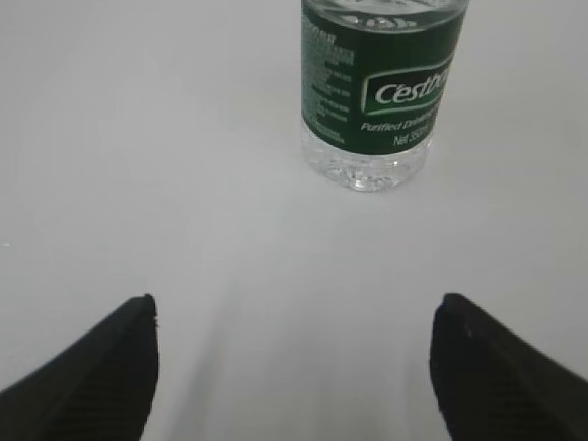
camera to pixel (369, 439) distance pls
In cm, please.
15.7cm
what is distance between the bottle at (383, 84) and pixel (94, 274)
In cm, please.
13.2cm
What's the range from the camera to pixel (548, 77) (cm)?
26.4cm
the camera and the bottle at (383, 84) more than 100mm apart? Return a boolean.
true
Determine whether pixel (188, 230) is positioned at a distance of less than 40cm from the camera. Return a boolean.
true
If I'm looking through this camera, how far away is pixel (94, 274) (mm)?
198mm
